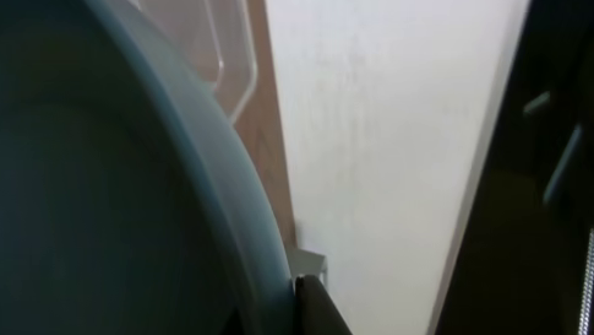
measured depth of the point at (486, 6)	54 cm
the point at (445, 223) camera depth	83 cm
the point at (424, 192) → the point at (486, 6) length	36 cm
measured depth of the point at (397, 241)	91 cm
the point at (424, 192) distance to camera	79 cm
